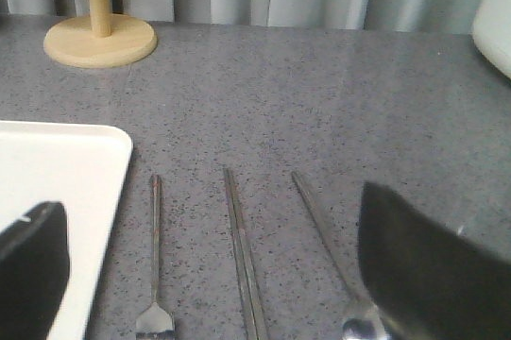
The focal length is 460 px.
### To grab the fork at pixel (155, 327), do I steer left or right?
Should be left.

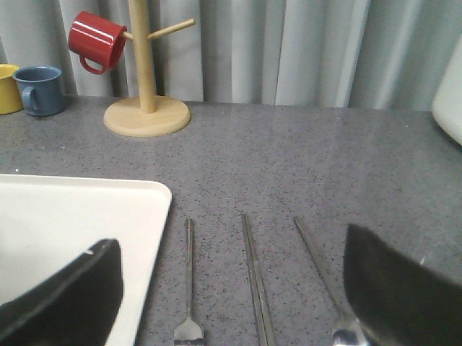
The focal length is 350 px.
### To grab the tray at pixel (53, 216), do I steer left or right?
Should be left.

